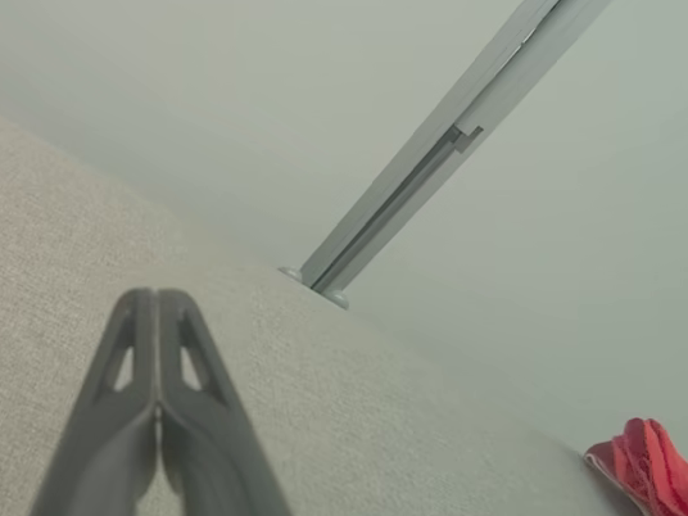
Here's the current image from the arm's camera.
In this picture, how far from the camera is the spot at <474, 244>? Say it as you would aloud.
eighty-four centimetres

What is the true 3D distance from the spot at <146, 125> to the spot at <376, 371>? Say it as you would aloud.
forty-one centimetres

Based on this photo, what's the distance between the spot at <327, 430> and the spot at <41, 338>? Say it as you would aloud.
sixteen centimetres

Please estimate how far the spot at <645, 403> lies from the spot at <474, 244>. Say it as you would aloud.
thirty-seven centimetres

